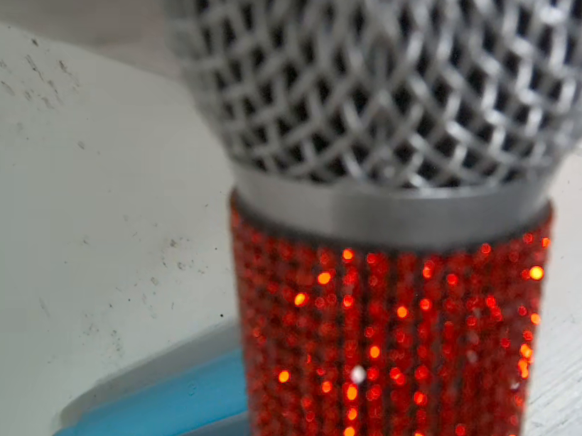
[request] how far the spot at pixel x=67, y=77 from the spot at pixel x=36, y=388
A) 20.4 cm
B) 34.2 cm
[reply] A)
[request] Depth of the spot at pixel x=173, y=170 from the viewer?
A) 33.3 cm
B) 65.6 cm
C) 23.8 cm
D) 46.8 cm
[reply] A)
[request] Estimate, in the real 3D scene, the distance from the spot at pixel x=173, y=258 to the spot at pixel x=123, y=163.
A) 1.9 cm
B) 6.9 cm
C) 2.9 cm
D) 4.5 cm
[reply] B)
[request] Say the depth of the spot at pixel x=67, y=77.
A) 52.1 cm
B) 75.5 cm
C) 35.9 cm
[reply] C)
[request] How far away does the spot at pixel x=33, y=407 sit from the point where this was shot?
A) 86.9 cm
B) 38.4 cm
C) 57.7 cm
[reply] B)
